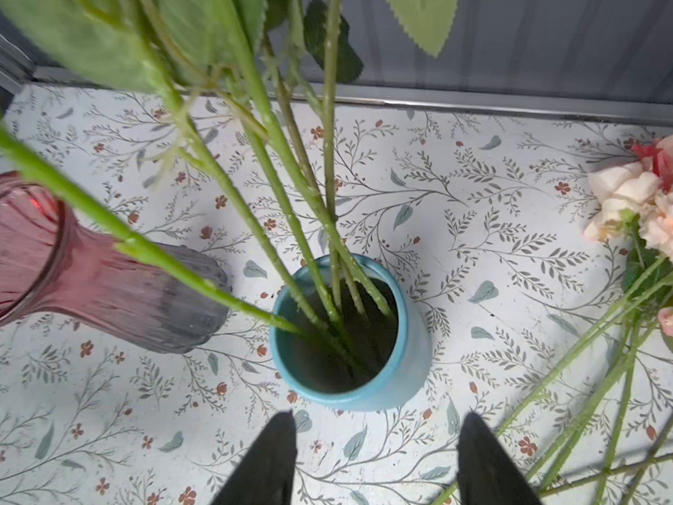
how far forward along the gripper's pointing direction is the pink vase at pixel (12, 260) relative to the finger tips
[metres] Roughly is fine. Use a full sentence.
Ignoring sideways offset, the pink vase at pixel (12, 260) is ahead of the fingertips along the tool axis by 0.15 m.
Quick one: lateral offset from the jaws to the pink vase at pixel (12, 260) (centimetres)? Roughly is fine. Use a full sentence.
The left/right gap between the gripper fingers and the pink vase at pixel (12, 260) measures 25 cm to the left.
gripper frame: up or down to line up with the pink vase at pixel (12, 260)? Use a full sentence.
To aim directly at the pink vase at pixel (12, 260), the end effector must shift, in its own frame, down.
